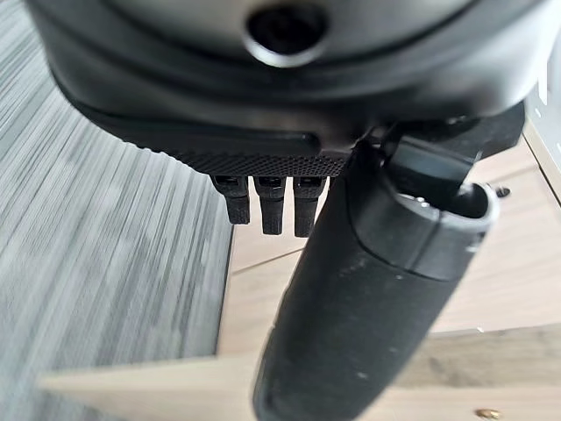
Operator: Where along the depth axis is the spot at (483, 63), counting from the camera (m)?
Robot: 0.044 m
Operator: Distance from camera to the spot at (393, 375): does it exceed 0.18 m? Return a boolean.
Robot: False
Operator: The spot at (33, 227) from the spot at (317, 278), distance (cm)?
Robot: 73.5 cm
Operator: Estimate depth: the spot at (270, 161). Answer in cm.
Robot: 8.8 cm
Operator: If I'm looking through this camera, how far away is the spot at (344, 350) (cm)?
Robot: 7.2 cm
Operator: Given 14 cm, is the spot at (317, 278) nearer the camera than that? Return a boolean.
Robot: True
